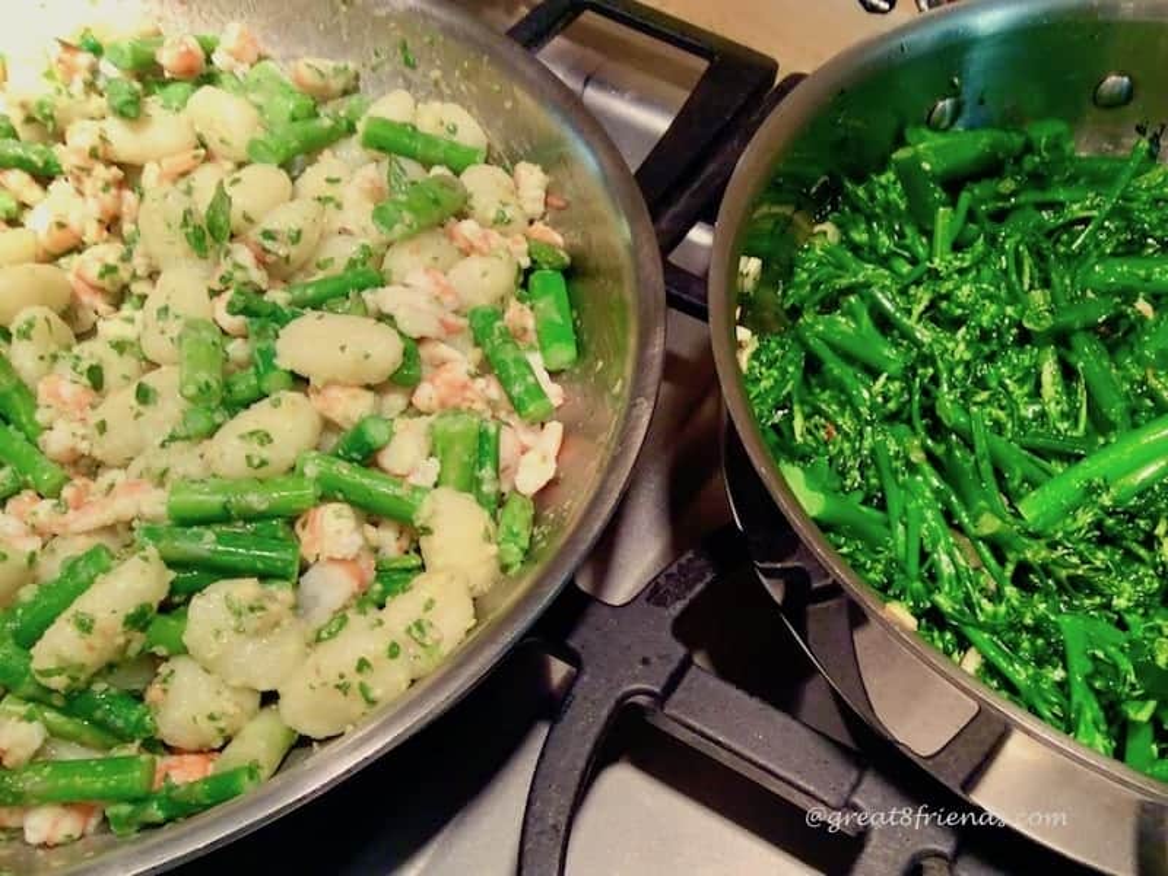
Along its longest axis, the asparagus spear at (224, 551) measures 0.04 m.
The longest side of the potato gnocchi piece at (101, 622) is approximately 0.04 m.
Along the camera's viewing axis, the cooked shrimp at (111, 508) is 0.40 m out.
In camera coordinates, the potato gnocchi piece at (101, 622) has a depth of 0.37 m.
